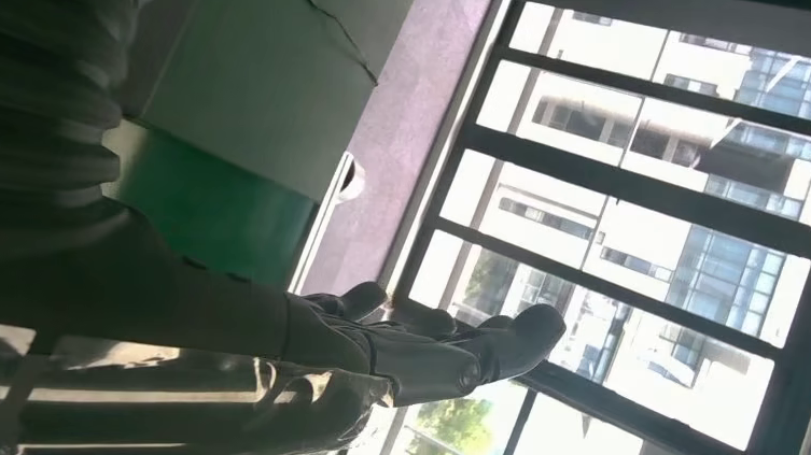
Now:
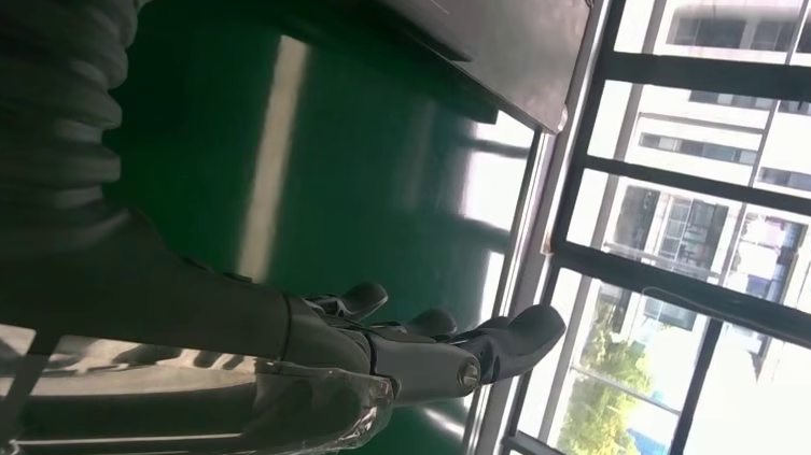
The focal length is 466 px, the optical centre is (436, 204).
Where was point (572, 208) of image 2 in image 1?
[418, 266]
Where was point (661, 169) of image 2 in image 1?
[508, 242]
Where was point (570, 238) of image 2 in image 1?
[412, 295]
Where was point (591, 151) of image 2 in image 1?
[444, 213]
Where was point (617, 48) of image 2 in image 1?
[479, 122]
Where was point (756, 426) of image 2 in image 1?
out of view
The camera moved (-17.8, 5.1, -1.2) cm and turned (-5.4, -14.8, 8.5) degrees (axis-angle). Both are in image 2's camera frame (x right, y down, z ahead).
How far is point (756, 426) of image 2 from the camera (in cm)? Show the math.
Match in image 1: out of view, so can't triangulate
Depth ~ 250.5 cm
